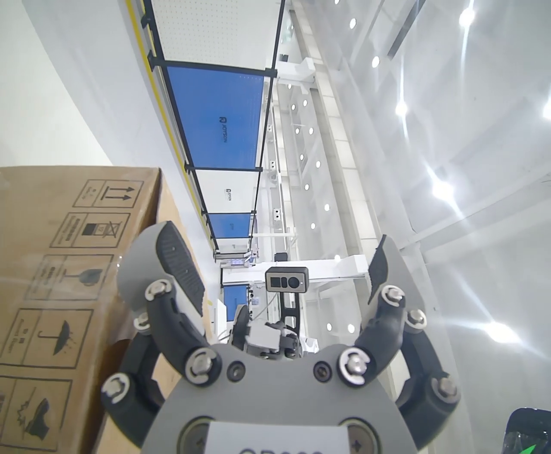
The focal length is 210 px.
Query: What's the z-distance of the surface at column 295, row 190 from the camera, in cm?
Result: Maybe 1007.6cm.
Query: How far would I have to move to get from the surface at column 109, row 23 to the surface at column 409, row 419 in a straight line, in cm?
Result: Straight line: 201.5cm.
Query: what is distance of the surface at column 218, row 26 to the camera
Measure in cm.
Result: Somewhere near 158.7cm.
Query: I want to know how far the surface at column 96, row 388 is from the surface at column 295, row 190. Measure in cm.
Result: ~1018.3cm
